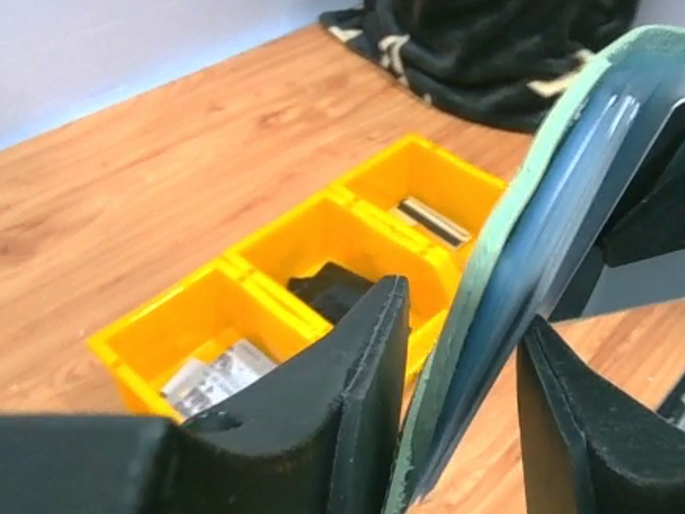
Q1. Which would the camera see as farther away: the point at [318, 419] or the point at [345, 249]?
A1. The point at [345, 249].

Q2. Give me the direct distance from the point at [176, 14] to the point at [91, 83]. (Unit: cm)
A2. 13.3 centimeters.

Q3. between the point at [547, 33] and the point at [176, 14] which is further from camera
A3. The point at [176, 14].

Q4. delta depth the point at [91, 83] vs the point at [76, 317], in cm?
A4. 21.2 centimeters.

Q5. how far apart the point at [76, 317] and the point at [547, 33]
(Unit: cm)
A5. 57.2 centimeters.

